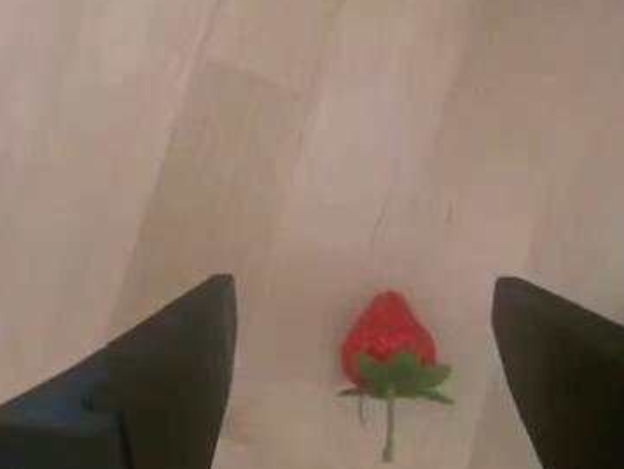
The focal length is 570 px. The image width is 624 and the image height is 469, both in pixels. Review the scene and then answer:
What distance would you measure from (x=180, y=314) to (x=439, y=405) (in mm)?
141

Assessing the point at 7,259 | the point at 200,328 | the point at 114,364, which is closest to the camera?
the point at 114,364

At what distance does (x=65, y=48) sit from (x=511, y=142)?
0.539 ft

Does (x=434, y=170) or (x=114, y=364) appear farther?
(x=434, y=170)

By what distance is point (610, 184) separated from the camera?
8.36 inches

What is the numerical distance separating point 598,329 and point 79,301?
0.544 ft

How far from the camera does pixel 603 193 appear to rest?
21.2 cm

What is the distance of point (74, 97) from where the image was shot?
19.6cm

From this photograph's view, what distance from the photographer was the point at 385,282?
20.5cm

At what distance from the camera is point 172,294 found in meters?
0.20

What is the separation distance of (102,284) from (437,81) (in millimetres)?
140

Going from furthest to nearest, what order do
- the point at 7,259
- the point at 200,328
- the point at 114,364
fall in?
the point at 7,259 → the point at 200,328 → the point at 114,364

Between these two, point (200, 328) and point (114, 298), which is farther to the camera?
point (114, 298)

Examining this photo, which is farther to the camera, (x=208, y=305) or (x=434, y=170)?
(x=434, y=170)

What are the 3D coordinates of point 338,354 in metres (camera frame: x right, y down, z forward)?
(0.009, 0.042, 0.203)

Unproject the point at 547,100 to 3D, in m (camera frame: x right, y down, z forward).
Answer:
(0.088, -0.050, 0.211)

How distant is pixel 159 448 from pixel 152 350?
0.052 feet

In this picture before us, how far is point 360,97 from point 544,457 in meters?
0.14

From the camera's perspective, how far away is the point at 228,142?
200mm

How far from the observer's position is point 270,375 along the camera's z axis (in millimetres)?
201

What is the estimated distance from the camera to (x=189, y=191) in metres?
0.20

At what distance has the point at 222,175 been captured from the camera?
0.20 meters

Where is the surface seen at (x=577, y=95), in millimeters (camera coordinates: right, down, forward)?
(100, -52, 212)
